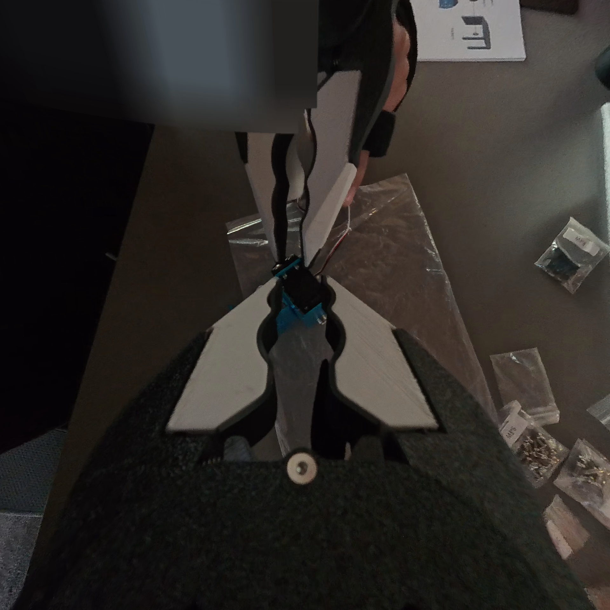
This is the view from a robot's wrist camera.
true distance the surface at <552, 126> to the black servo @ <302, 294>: 12.0 in
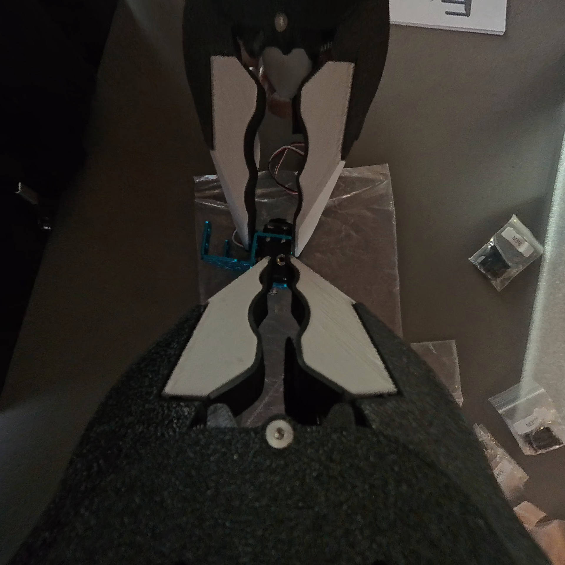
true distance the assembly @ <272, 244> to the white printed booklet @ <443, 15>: 11.2 in
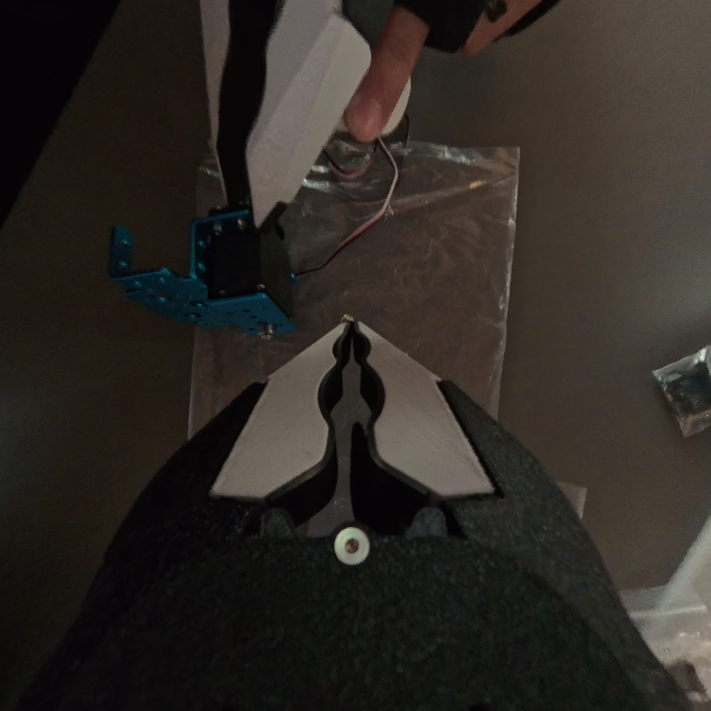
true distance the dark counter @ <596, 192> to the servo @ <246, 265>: 7.5 in
